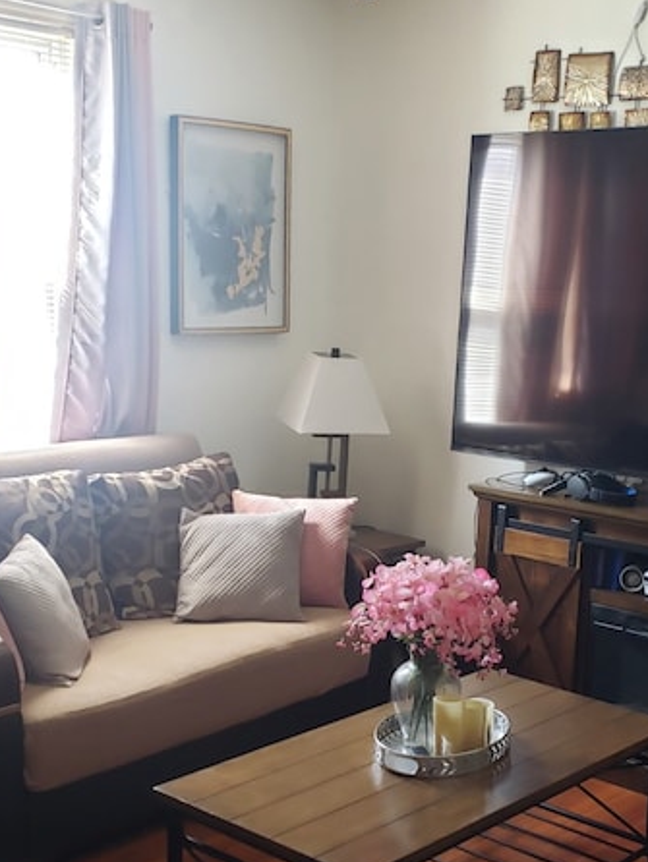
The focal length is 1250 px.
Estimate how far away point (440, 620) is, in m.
2.66
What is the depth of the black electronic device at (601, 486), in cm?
386.1
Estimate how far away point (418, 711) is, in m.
2.74
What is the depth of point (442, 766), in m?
2.67
